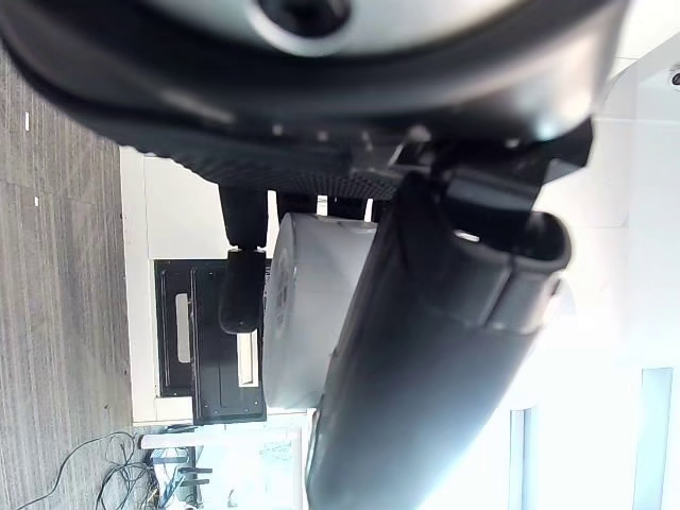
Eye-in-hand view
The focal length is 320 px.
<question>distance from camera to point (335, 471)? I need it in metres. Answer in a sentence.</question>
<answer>Measured from the camera, point (335, 471) is 0.075 metres away.</answer>
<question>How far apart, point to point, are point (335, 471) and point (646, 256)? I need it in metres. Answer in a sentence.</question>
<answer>The distance of point (335, 471) from point (646, 256) is about 1.741 metres.</answer>
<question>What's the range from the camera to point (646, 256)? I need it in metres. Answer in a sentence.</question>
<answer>Point (646, 256) lies at roughly 1.325 metres from the camera.</answer>
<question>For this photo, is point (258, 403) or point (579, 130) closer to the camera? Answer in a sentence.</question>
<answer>Of the two, point (258, 403) and point (579, 130), the one nearest the camera is point (579, 130).</answer>
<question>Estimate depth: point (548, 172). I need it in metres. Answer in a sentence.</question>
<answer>Point (548, 172) lies at roughly 0.055 metres from the camera.</answer>
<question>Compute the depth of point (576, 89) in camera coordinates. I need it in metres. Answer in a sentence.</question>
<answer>The distance between the lens and point (576, 89) is 0.045 metres.</answer>
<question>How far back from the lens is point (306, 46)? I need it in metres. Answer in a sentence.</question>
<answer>From the viewpoint of this photo, point (306, 46) is 0.040 metres away.</answer>
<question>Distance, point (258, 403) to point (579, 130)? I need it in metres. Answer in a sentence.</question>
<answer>Taking depth into account, point (258, 403) and point (579, 130) are 1.147 metres apart.</answer>
